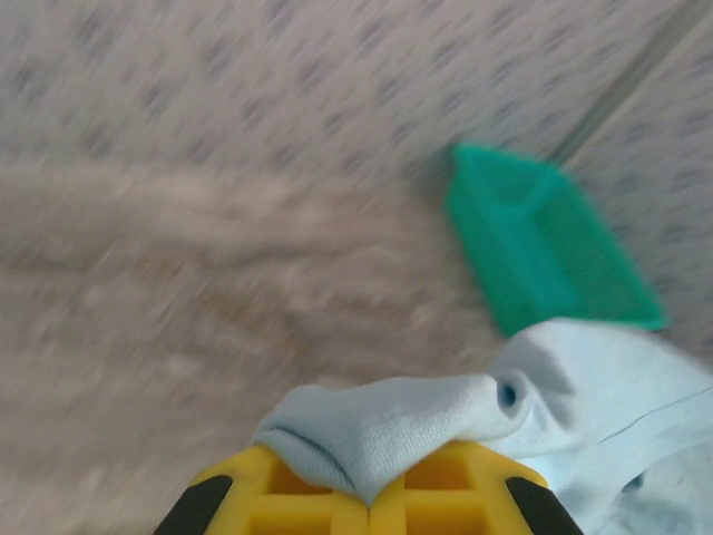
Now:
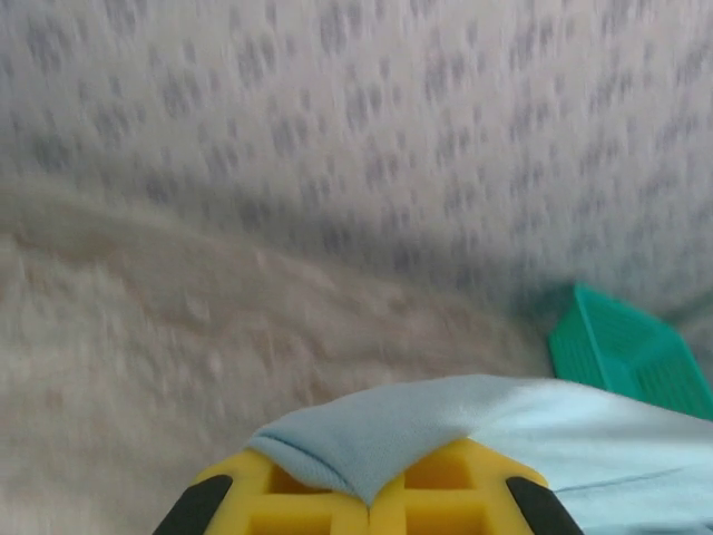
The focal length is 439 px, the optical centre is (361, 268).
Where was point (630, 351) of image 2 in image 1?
[522, 197]
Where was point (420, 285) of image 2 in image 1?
[306, 180]
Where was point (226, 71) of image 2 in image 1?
out of view
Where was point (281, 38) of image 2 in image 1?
out of view
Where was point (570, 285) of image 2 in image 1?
[453, 145]
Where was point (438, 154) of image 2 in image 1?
[269, 25]
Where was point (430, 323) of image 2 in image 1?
[322, 213]
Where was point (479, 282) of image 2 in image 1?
[364, 162]
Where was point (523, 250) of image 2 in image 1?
[394, 117]
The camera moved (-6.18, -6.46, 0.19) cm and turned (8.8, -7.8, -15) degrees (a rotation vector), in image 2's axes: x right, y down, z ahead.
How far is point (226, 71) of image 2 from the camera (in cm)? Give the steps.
In image 1: out of view, so can't triangulate
Estimated depth ≈ 42.2 cm
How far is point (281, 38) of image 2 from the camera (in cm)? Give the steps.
In image 1: out of view, so can't triangulate
Estimated depth ≈ 40.2 cm
